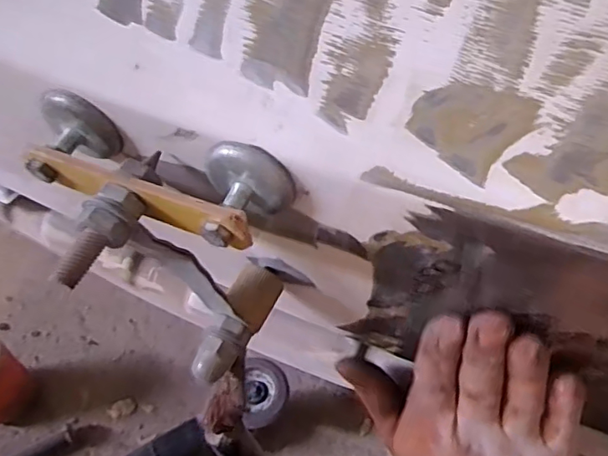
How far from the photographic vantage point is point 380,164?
178 mm

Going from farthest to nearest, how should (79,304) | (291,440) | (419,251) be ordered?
1. (79,304)
2. (291,440)
3. (419,251)

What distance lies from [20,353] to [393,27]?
87.7 cm

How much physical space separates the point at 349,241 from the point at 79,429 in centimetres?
71.1

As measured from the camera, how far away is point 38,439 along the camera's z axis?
2.527 feet

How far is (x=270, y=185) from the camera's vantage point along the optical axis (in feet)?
0.643

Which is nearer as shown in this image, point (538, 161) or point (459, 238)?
point (538, 161)

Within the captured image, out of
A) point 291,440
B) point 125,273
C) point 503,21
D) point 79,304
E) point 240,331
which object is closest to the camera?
point 503,21

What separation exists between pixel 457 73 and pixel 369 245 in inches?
2.96

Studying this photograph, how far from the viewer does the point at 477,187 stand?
171mm

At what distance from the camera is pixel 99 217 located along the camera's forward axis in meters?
0.188

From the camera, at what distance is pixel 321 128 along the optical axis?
0.179 meters

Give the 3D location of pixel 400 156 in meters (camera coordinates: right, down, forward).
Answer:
(0.031, -0.023, 0.175)

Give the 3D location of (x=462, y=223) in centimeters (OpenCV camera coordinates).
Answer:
(5.1, -0.2, 17.9)

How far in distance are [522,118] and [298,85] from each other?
0.225 ft

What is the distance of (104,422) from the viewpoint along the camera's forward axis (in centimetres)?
79.3

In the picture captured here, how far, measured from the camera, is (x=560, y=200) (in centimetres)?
16.6

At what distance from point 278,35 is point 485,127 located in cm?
6.9

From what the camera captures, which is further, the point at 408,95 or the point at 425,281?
the point at 425,281

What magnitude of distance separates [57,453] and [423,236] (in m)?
0.747

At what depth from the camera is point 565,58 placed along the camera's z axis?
0.145 m

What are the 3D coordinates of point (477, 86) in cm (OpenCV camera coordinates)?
(5.0, -4.1, 15.7)

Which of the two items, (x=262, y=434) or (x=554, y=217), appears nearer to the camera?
(x=554, y=217)
